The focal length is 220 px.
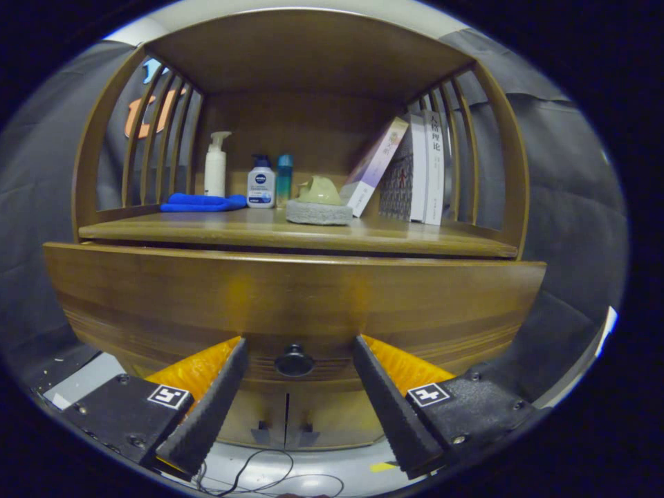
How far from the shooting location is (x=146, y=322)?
0.375 ft

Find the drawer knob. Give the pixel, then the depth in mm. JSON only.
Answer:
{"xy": [294, 360], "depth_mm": 121}

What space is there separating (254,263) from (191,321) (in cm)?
6.9

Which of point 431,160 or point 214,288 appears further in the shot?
point 431,160

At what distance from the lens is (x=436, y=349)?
16.2cm

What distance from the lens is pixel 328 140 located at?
459 millimetres

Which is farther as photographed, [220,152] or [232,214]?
[220,152]

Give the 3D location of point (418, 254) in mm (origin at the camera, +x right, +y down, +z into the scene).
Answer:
(74, 5, 181)

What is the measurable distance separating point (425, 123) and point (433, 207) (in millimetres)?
186

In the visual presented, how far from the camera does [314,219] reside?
0.211 m

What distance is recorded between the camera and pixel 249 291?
4.80 inches

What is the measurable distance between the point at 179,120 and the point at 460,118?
1.790 ft

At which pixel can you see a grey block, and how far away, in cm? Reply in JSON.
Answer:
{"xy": [317, 210], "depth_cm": 21.1}

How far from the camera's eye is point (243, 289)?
0.121 m

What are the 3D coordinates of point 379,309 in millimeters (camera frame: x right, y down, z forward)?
(32, 45, 139)

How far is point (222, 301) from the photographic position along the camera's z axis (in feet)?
0.397

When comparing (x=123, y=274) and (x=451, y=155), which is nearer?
(x=123, y=274)

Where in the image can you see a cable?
[292,465]

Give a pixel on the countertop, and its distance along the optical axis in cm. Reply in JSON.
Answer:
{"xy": [240, 232], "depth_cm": 15.7}

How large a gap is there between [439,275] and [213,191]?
16.25 inches

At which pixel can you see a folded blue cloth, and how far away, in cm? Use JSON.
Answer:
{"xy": [202, 203], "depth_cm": 32.6}

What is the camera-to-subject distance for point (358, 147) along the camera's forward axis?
472 mm

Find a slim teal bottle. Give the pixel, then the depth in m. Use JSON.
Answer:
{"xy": [284, 178], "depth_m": 0.443}
